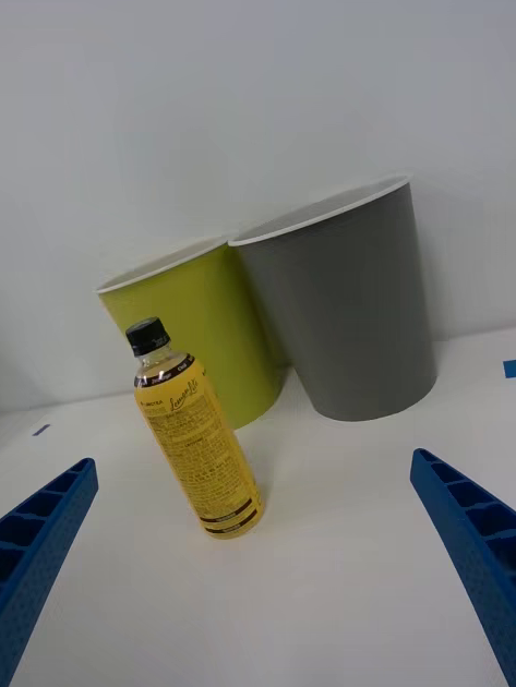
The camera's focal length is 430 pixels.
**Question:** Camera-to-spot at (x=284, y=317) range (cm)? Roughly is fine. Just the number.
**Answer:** 45

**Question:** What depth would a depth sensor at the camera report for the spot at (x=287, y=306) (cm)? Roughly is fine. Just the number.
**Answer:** 44

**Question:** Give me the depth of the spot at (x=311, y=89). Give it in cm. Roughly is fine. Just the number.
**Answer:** 49

